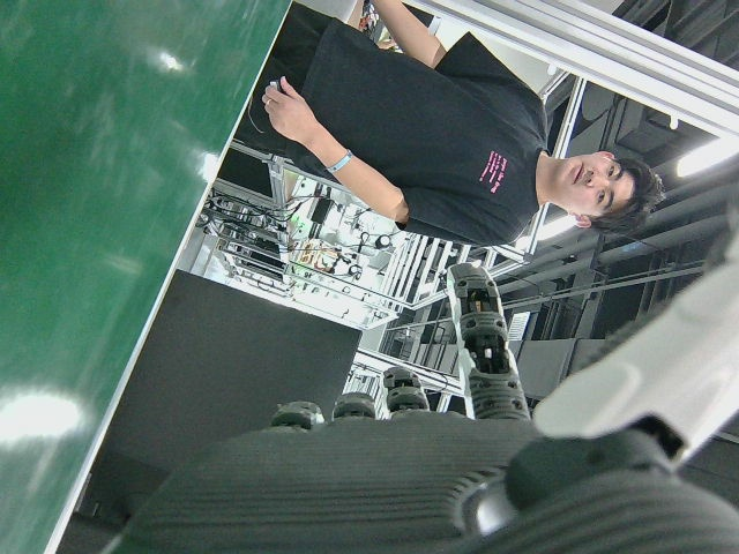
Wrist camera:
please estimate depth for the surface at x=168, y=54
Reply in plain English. Estimated at 0.166 m.
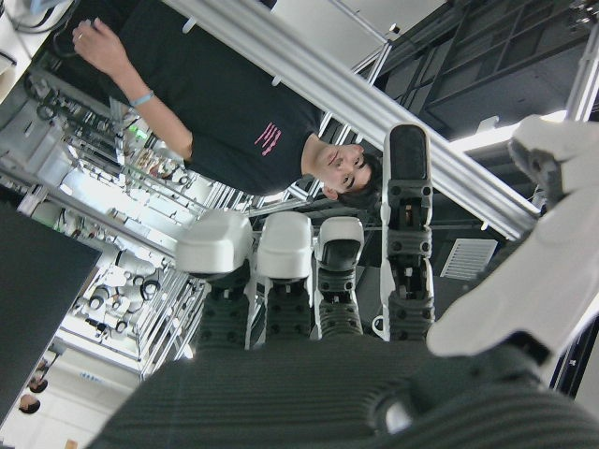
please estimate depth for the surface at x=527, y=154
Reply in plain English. Estimated at 0.105 m.
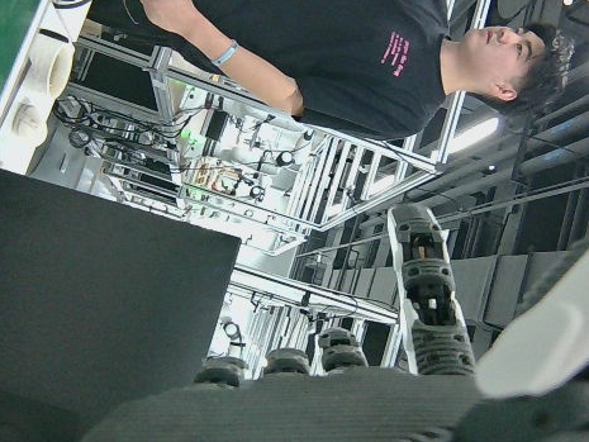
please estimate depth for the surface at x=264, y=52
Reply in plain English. Estimated at 1.203 m.
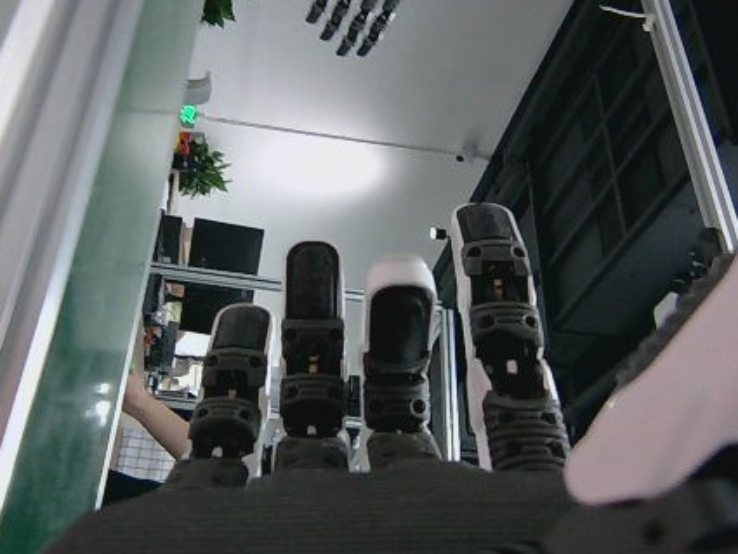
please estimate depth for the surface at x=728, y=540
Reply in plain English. Estimated at 0.068 m.
